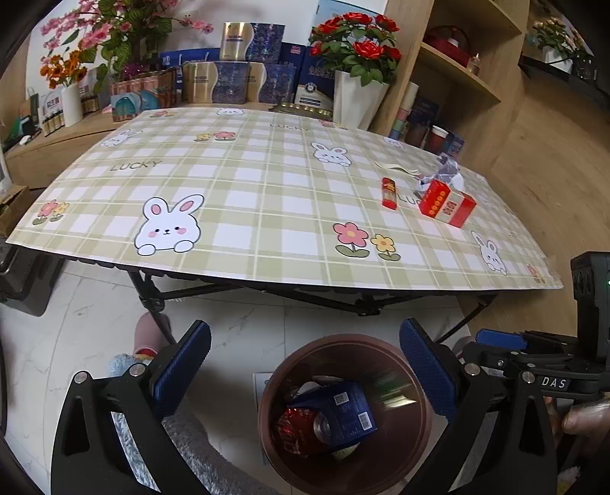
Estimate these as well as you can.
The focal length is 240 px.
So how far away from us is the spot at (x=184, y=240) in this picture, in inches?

Approximately 7.9 in.

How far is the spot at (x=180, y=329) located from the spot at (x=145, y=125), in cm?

approx 56.4 cm

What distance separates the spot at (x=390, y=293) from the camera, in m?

I'd estimate 0.219 m.

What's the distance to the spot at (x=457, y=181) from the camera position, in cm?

34.2 cm.

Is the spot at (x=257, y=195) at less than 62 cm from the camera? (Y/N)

Y

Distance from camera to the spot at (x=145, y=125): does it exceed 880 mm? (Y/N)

N

